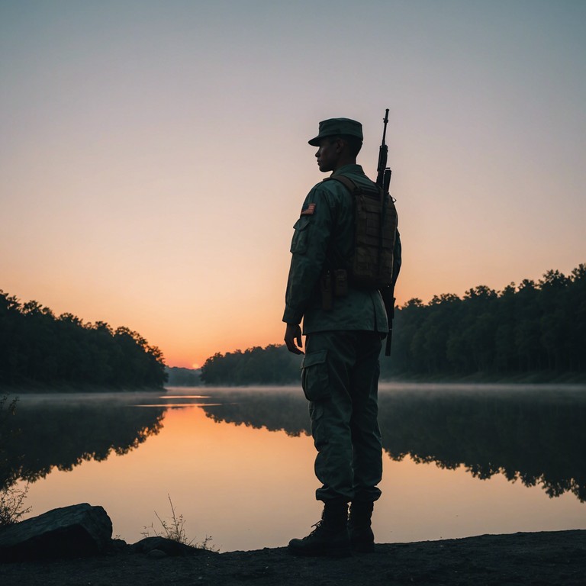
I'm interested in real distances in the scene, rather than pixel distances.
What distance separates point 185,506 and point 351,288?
490cm

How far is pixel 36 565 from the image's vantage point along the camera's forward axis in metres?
4.41

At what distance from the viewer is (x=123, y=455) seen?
13.8 meters

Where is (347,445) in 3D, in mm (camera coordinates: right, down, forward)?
(402, 1123, 4730)

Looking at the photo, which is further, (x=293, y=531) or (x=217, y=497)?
(x=217, y=497)

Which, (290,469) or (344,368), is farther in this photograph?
(290,469)

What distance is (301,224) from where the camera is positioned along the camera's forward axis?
4.99 metres

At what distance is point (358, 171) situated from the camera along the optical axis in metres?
5.41

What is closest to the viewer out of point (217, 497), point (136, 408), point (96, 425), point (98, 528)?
point (98, 528)

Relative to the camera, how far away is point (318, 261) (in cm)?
491

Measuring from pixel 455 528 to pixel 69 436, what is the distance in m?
13.4

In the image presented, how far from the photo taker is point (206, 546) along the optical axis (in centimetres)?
644

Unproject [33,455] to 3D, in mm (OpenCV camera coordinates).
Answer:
(-5365, 3374, 13281)

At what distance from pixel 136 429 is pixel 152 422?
13.2 feet

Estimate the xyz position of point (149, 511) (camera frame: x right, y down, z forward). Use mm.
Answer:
(-1816, 2775, 8141)

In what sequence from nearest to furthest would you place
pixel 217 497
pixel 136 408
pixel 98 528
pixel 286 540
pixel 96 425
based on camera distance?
pixel 98 528 < pixel 286 540 < pixel 217 497 < pixel 96 425 < pixel 136 408

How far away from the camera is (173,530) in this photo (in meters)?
6.73

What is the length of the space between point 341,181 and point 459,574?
117 inches

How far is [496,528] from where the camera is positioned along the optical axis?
279 inches

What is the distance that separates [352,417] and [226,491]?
518 cm

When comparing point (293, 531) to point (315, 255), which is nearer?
point (315, 255)

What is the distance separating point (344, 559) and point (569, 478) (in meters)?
6.59

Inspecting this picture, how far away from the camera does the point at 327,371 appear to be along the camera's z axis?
4.83 m
